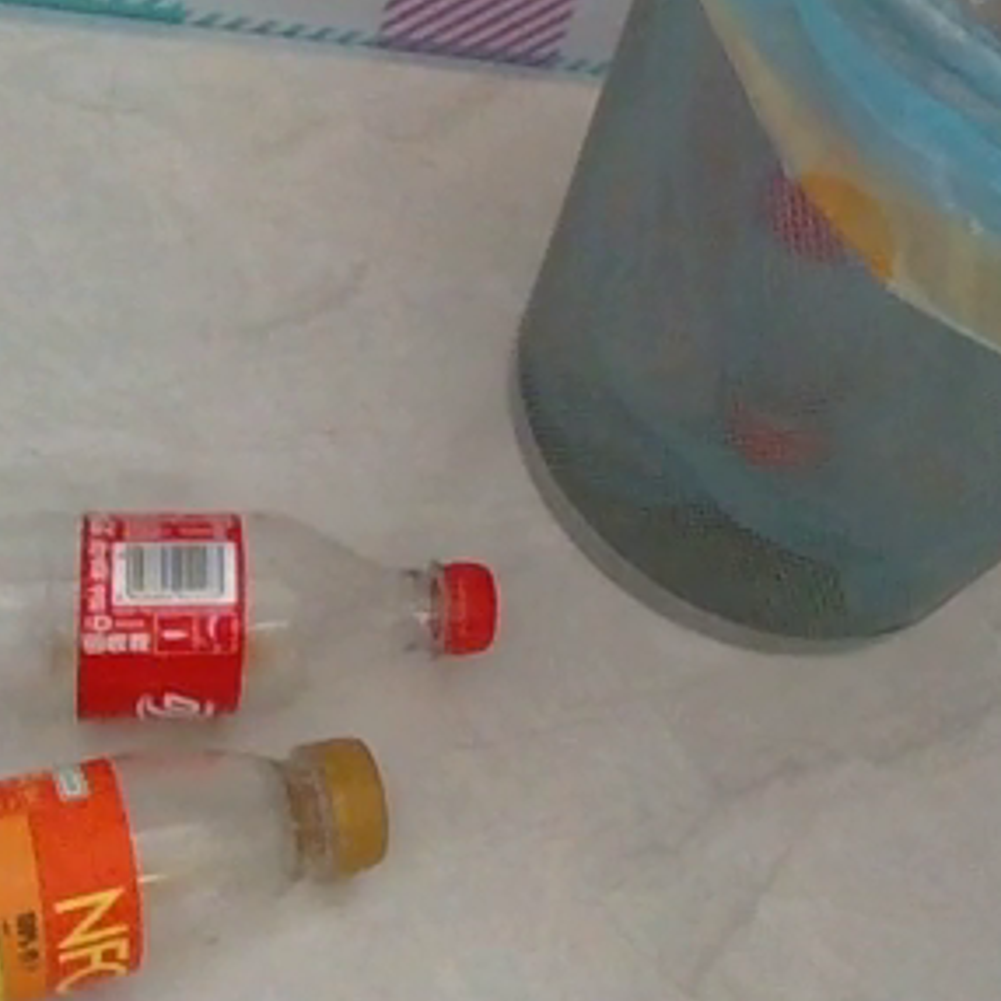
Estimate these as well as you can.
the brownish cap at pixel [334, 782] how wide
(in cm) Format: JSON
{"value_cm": 2.6}
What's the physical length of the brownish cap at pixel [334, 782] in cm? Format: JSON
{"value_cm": 3.9}
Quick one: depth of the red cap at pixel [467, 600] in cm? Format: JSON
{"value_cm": 44.2}
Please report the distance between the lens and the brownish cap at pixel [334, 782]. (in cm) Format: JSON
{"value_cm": 39.7}
